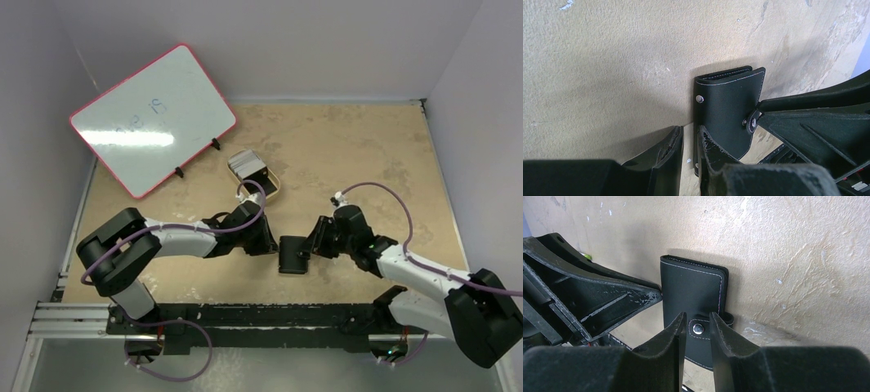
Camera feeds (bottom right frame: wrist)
In this image, the depth of the card holder at column 693, row 290 is roughly one hundred fifty-eight millimetres.
A string stretched from the card holder at column 693, row 290 to the surface at column 828, row 238 would measure one hundred two millimetres.
The range from the camera to the surface at column 701, row 326 is one hundred fifty-six millimetres.
In the comparison between the surface at column 828, row 238 and the surface at column 718, row 227, the closer to the camera is the surface at column 828, row 238.
Measured in 3D, the distance from the surface at column 635, row 229 to the surface at column 712, row 264 is one hundred twelve millimetres.
The Euclidean distance from the surface at column 585, row 307 to the surface at column 848, row 288 measures two hundred eight millimetres.
